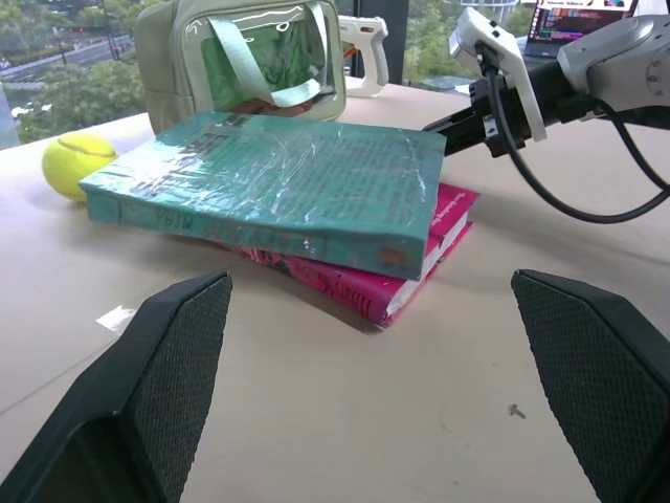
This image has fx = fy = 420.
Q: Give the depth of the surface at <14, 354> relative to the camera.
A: That's 22.0 cm.
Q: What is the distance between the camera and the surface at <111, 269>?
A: Roughly 27.8 cm from the viewpoint.
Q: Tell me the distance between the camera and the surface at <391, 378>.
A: Roughly 20.7 cm.
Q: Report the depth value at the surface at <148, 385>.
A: 6.1 cm.
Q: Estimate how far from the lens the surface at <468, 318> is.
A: The camera is 24.3 cm from the surface at <468, 318>.
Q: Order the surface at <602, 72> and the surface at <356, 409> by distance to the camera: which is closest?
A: The surface at <356, 409> is closer.
